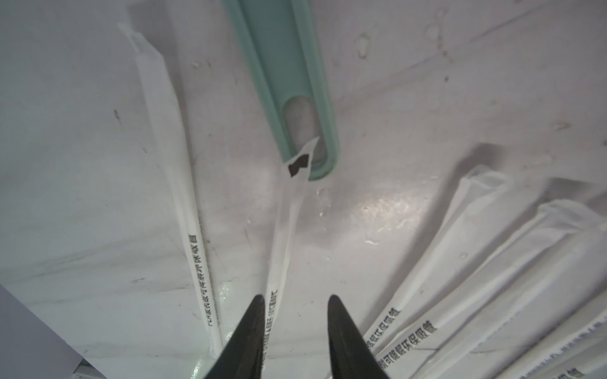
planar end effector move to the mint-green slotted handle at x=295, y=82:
0.0 inches to the left, 3.4 inches up
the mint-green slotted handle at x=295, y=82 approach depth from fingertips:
0.4 inches
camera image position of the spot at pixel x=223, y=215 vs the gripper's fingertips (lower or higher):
higher
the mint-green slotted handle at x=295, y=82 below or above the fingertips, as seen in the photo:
above
